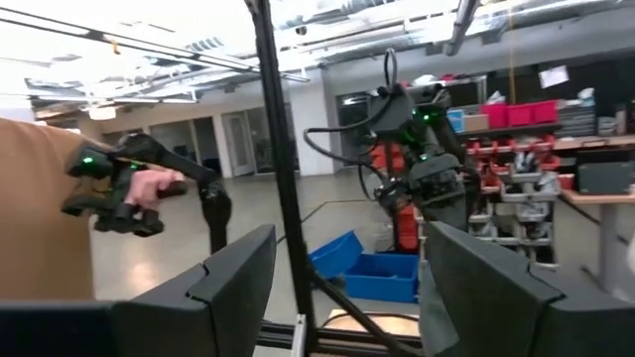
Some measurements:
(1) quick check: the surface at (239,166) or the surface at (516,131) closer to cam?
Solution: surface at (516,131)
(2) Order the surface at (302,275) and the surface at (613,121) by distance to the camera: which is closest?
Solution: surface at (302,275)
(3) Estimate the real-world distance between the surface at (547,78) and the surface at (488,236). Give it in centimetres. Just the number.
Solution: 357
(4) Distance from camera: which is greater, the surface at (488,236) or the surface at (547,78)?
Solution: surface at (547,78)
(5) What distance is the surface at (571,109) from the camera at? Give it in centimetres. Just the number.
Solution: 439
